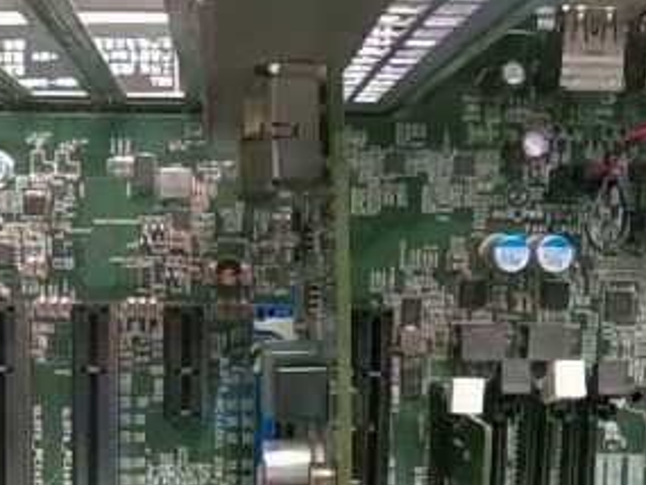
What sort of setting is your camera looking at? It is looking at the inside of a computer case.
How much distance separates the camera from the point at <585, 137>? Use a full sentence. Judging by eye, the point at <585, 137> is 211 millimetres from the camera.
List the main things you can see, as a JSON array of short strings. ["green motherboard", "upright expansion card", "black expansion slots", "blue-topped capacitors", "metal case frame", "red and black wires"]
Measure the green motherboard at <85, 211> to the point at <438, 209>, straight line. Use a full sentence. A string stretched from the green motherboard at <85, 211> to the point at <438, 209> would measure 79 millimetres.
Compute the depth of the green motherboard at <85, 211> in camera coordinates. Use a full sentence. The green motherboard at <85, 211> has a depth from the camera of 197 millimetres.
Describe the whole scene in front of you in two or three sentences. I am looking down at a green circuit board covered in small electronic parts, with a card standing upright near the middle. Dark expansion slots run along the lower part of the view, and two round capacitors with blue markings sit to the right. Along the top is a metal frame with bright openings, and some thin wires are at the right edge.
